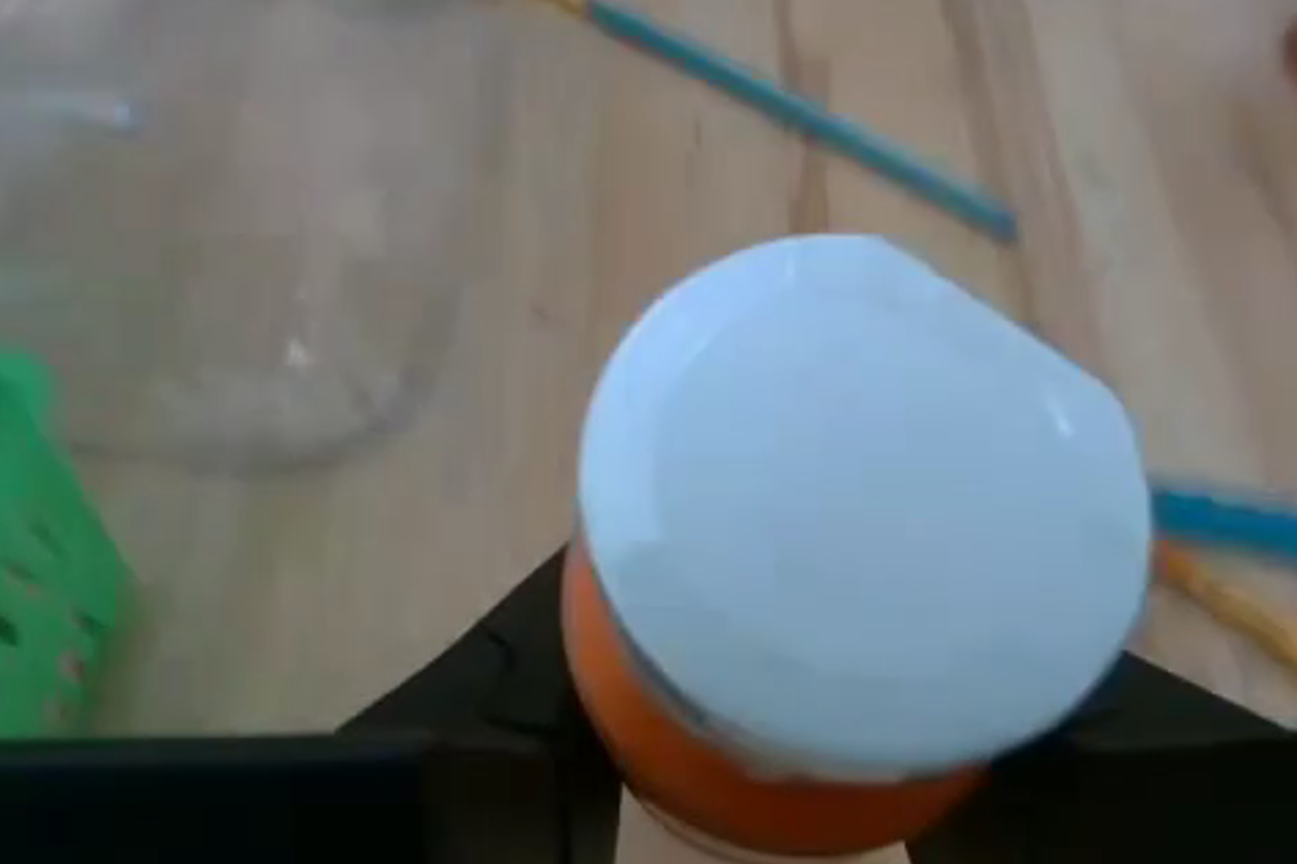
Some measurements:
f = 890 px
Query: What's the z-distance of the white cap at column 865, row 500 from the camera? No need to be exact. Reply in plain English.
Result: I'd say 5 centimetres.
Query: how wide is the white cap at column 865, row 500, more than 7 centimetres? True or false?
Result: False
